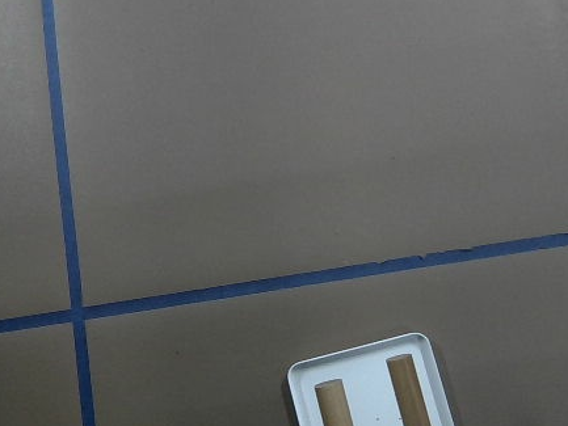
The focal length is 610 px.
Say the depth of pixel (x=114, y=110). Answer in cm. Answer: approx. 49.0 centimetres
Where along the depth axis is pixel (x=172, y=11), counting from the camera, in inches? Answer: approx. 19.6 inches
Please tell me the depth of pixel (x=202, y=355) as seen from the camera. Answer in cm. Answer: approx. 45.4 centimetres
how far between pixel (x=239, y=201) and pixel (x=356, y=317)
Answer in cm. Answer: approx. 12.5 centimetres
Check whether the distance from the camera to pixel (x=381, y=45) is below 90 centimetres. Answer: yep
